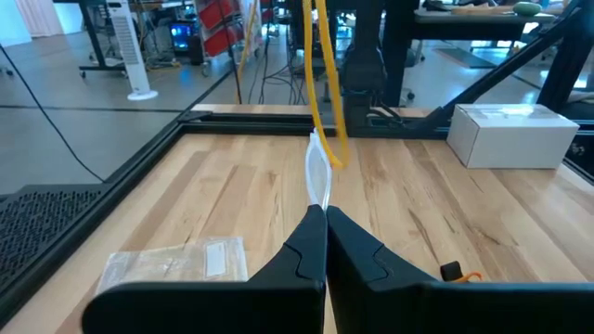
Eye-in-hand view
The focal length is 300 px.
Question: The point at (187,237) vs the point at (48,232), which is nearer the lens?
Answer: The point at (187,237).

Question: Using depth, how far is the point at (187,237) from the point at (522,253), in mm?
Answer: Approx. 405 millimetres.

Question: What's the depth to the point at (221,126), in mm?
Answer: Approx. 636 millimetres.

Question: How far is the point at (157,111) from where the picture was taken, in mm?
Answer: Approx. 2754 millimetres.

